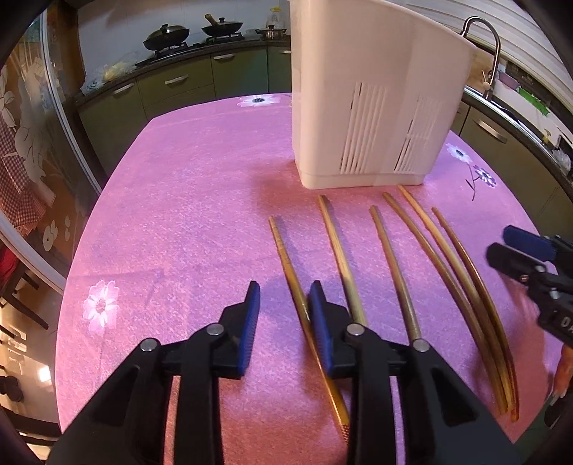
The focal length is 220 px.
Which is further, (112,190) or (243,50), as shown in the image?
(243,50)

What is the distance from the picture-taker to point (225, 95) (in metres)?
1.236

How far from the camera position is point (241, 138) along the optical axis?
24.6cm

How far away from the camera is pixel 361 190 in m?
0.187

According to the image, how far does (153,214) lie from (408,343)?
0.219 metres

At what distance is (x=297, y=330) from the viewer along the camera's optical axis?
0.383 ft

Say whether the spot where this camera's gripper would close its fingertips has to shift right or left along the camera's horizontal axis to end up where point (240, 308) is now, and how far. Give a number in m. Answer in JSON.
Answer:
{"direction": "left", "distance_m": 0.020}

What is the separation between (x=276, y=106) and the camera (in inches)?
12.50

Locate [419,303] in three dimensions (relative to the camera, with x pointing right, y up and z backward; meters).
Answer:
(0.091, -0.046, -0.123)

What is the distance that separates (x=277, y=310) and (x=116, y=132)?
146.8 centimetres

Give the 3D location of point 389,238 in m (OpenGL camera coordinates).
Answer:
(0.080, -0.003, -0.156)

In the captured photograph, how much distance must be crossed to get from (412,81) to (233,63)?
1460mm

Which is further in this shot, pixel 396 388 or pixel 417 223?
pixel 417 223

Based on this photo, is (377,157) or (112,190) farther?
(112,190)

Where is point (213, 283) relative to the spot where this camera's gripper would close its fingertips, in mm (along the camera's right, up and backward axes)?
(-45, 4, -3)

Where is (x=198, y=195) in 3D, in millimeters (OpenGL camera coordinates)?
(-76, 35, -184)

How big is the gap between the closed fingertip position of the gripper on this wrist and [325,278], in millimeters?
28

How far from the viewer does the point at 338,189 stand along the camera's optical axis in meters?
0.187

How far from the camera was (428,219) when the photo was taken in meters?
0.164

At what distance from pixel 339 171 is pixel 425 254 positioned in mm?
97

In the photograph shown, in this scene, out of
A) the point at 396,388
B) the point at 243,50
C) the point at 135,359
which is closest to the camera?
the point at 135,359

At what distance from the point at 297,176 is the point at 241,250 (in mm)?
90

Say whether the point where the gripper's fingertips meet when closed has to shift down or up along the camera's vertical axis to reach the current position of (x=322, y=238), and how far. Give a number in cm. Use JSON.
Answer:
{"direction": "up", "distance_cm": 3.3}

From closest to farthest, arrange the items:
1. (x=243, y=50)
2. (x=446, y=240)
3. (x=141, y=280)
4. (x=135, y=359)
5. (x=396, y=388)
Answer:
1. (x=135, y=359)
2. (x=396, y=388)
3. (x=141, y=280)
4. (x=446, y=240)
5. (x=243, y=50)

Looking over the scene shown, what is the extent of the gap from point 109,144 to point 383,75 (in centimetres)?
150.4

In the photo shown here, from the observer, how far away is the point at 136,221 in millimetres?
167

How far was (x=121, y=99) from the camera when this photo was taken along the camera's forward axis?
82.6cm
